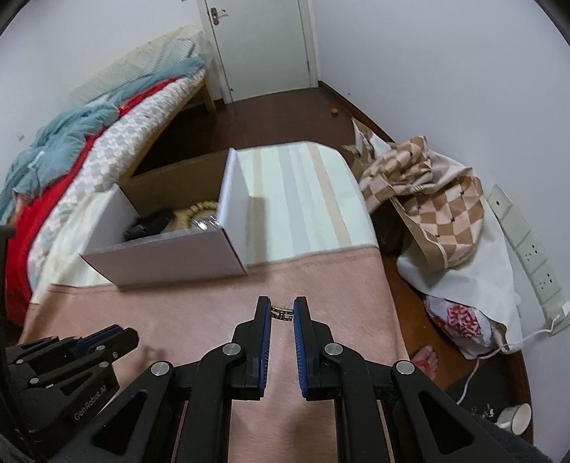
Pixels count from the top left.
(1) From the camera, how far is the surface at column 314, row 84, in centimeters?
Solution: 194.8 centimeters.
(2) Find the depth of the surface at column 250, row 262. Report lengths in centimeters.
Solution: 22.7 centimeters.
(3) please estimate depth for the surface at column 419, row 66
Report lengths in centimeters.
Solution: 59.5 centimeters.
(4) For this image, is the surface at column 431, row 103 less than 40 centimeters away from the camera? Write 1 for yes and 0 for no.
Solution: 0
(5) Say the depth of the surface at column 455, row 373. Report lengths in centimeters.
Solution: 40.9 centimeters.
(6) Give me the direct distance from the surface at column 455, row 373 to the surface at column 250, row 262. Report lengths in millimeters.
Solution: 626 millimeters.
